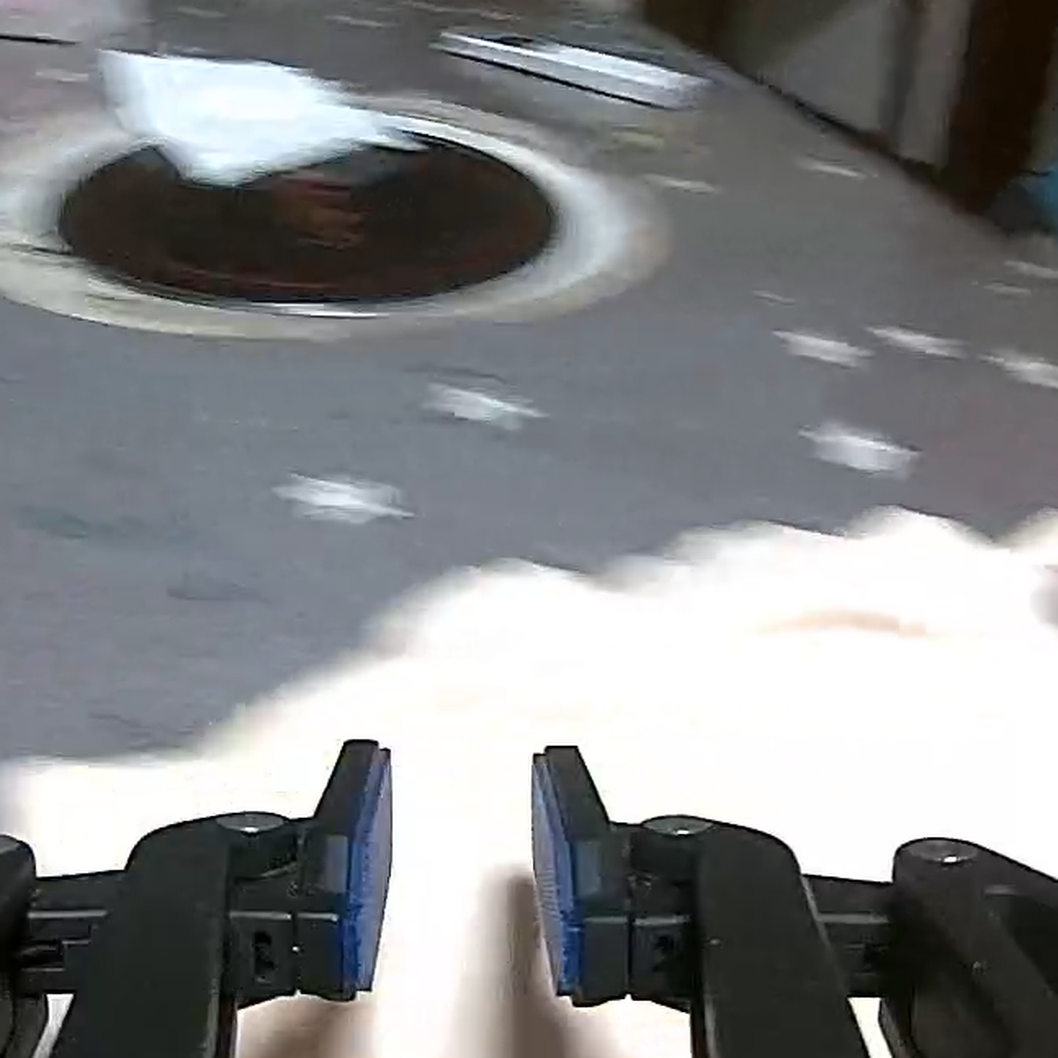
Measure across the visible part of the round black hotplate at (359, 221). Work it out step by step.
Physical size ≈ 22.0 cm
Edges: (59, 234), (554, 214)
Size in pixels = √((554 - 59)² + (234 - 214)²) = 495 px
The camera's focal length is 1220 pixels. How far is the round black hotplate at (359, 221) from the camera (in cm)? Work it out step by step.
Distance from the camera = focal length × physical size / size in pixels = 1220 × 22.0 / 495 = 54.2 cm
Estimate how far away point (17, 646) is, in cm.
27.0
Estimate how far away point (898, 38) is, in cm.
257.8
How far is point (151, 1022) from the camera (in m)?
0.069
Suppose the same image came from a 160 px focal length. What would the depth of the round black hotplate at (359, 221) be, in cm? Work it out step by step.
Distance from the camera = focal length × physical size / size in pixels = 160 × 22.0 / 495 = 7.1 cm
